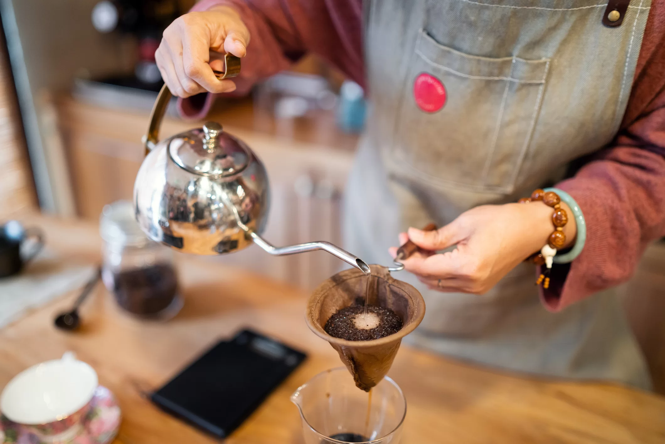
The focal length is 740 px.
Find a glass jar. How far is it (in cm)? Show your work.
Location: (137, 265)
Endpoints: (106, 206), (163, 317)
Apparent span = sqrt((163 - 106)^2 + (317 - 206)^2) = 125 px
Real span: about 16.7 cm
Depth = focal length * real span / apparent span = 740 * 16.7 / 125 = 98.9 cm
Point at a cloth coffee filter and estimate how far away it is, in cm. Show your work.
Location: (381, 295)
Endpoints: (356, 269), (377, 383)
Apparent span = sqrt((377 - 356)^2 + (383 - 269)^2) = 116 px
Real span: about 10.8 cm
Depth = focal length * real span / apparent span = 740 * 10.8 / 116 = 68.9 cm
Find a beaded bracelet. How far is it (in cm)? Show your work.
Location: (553, 237)
Endpoints: (546, 287), (550, 191)
Apparent span = sqrt((550 - 546)^2 + (287 - 191)^2) = 96 px
Real span: about 9.8 cm
Depth = focal length * real span / apparent span = 740 * 9.8 / 96 = 75.5 cm
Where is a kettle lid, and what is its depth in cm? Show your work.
Location: (209, 152)
Endpoints: (169, 145), (249, 158)
Apparent span = sqrt((249 - 169)^2 + (158 - 145)^2) = 81 px
Real span: about 8.0 cm
Depth = focal length * real span / apparent span = 740 * 8.0 / 81 = 73.1 cm
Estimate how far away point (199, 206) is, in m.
0.716
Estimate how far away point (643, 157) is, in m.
0.778
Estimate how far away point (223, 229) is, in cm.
73.2
